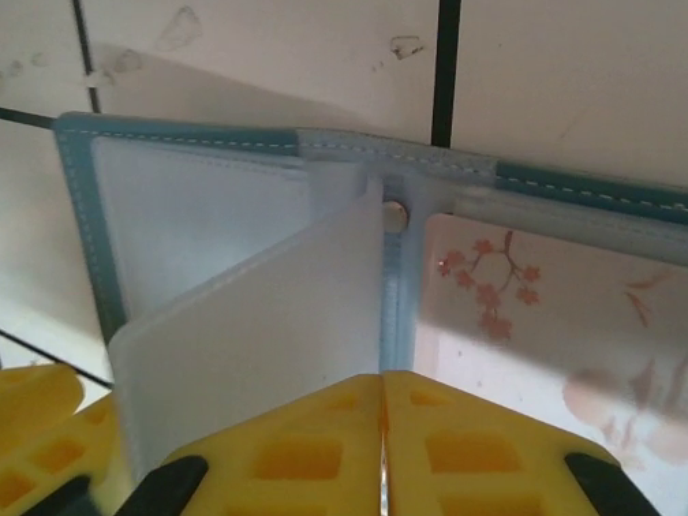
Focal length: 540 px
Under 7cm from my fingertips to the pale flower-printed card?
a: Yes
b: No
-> a
